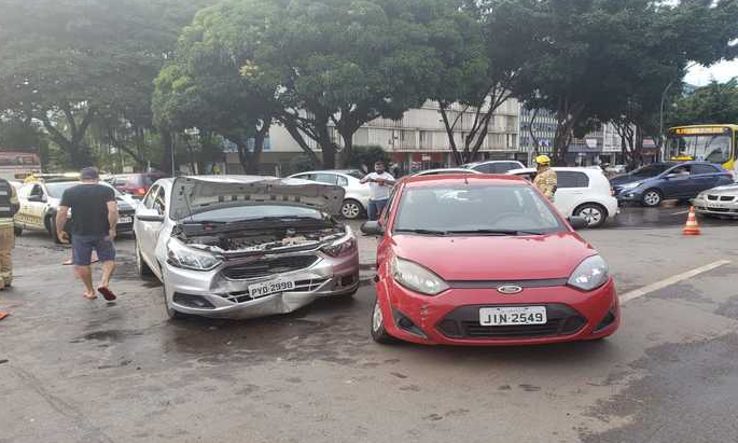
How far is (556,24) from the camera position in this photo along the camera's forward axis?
75.5 ft

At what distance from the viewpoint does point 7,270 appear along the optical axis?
786cm

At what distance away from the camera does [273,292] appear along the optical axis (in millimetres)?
5566

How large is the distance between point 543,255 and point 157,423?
2.91 m

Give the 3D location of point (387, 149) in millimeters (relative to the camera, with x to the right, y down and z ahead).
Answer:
(1762, -6937, 54778)

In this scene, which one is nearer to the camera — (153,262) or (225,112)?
(153,262)

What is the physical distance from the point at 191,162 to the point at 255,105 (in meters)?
20.0

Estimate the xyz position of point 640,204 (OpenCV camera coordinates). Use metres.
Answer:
(8.92, -0.57, 18.67)

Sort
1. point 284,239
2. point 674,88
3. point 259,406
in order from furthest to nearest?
point 674,88, point 284,239, point 259,406

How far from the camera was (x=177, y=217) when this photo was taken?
6.48m

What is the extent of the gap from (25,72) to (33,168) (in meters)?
7.73

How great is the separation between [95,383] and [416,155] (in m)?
55.5

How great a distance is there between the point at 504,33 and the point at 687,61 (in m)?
7.75

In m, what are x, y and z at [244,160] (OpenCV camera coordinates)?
(-7.33, -3.61, 33.57)

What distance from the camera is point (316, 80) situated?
1938 centimetres

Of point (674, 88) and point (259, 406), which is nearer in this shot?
point (259, 406)

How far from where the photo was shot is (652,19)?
73.4 ft

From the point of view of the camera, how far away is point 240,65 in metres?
21.3

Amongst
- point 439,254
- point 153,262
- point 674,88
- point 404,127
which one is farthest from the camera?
point 404,127

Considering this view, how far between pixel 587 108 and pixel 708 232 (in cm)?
2141

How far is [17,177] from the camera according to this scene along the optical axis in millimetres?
28769

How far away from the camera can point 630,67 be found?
2378 cm

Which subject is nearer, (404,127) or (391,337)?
(391,337)
